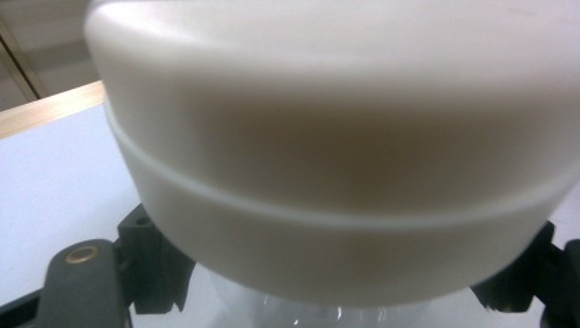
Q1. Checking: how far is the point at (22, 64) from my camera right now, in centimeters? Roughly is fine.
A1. Maybe 103 centimeters.

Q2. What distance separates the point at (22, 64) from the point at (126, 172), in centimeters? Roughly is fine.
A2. About 124 centimeters, straight-line.

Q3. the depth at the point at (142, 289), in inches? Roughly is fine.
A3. Estimated at 3 inches.

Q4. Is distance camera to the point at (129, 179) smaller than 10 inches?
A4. Yes

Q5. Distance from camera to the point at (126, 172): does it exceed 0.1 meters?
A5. Yes

